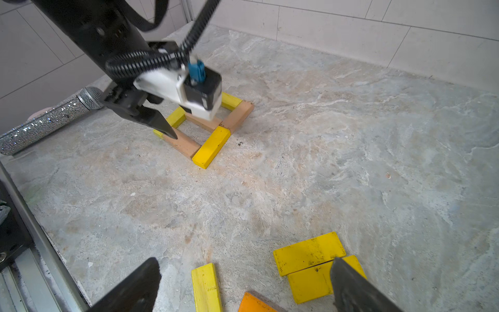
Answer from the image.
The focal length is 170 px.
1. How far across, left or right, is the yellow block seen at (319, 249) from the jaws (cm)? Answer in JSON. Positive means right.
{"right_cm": 10.3}
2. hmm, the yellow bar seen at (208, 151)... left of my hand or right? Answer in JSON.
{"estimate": "left"}
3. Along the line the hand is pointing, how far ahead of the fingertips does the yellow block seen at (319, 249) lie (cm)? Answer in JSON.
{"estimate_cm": 10.0}
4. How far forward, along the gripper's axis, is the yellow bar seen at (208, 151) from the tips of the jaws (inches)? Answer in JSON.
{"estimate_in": 9.9}
